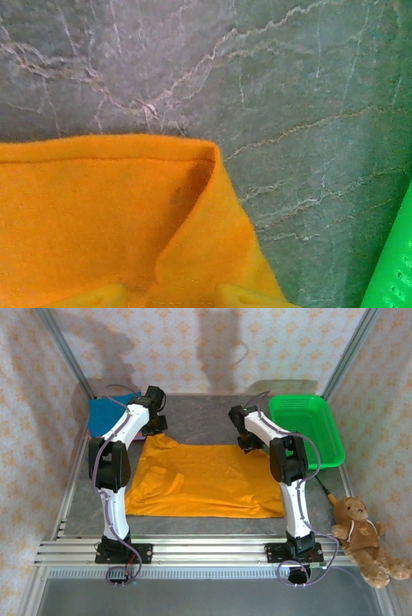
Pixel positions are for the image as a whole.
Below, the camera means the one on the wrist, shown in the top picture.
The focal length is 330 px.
I want to know the distance between the gripper fingertips and the orange cloth at column 51, row 220. Report lengths in cm.
4 cm
